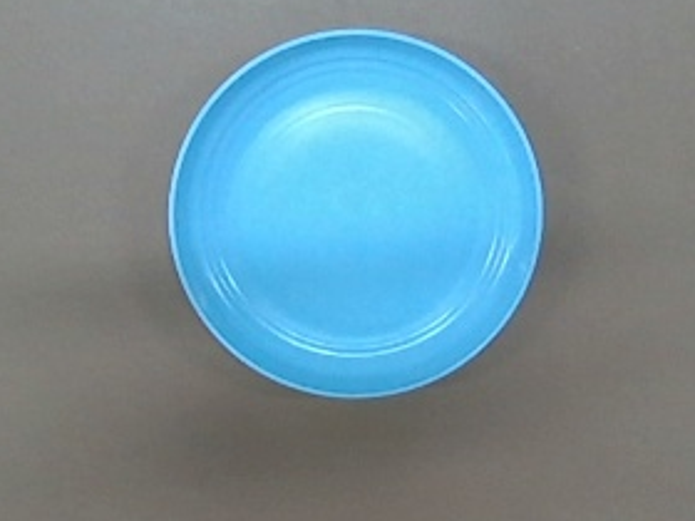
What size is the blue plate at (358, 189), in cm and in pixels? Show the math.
True span ≈ 19.7 cm
Edges: (170, 213), (542, 213)
Span in pixels = 542 - 170 = 372 px
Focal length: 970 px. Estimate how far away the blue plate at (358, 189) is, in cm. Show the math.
Distance = focal length · true span / span in pixels = 970 · 19.7 / 372 = 51.4 cm
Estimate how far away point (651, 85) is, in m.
0.52
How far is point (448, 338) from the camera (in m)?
0.53
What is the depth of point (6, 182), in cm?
52.4
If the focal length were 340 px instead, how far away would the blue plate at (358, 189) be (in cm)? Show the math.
Distance = focal length · true span / span in pixels = 340 · 19.7 / 372 = 18.0 cm
